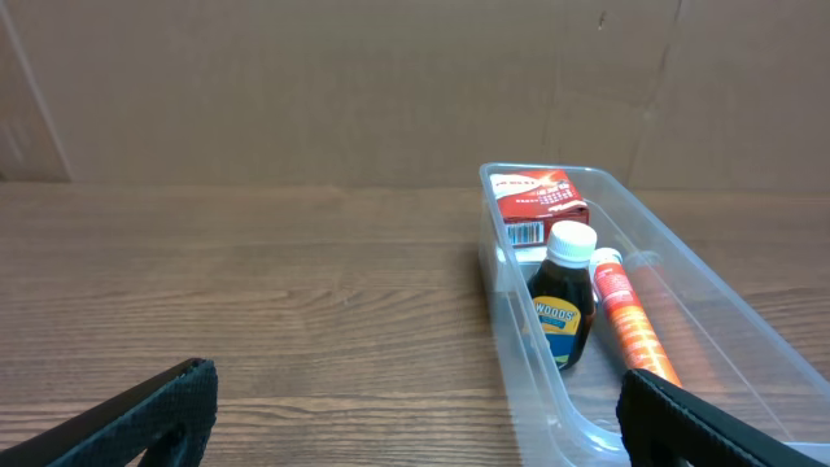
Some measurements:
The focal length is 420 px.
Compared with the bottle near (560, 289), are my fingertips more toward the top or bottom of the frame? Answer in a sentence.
The fingertips are nearer the bottom of the frame than the bottle near (560, 289).
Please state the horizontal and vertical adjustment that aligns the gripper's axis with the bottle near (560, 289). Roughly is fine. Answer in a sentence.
It's 98 mm right and 87 mm down in the gripper's frame.
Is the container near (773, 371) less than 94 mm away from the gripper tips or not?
nope
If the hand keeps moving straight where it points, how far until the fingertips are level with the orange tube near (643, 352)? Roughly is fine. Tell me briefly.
160 mm along the approach axis.
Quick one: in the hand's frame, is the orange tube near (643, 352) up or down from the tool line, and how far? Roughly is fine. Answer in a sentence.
Move the gripper 134 mm down.
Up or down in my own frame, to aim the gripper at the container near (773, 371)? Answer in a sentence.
Move the gripper down.
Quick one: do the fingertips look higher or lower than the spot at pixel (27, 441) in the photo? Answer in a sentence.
The fingertips are higher in the photo.
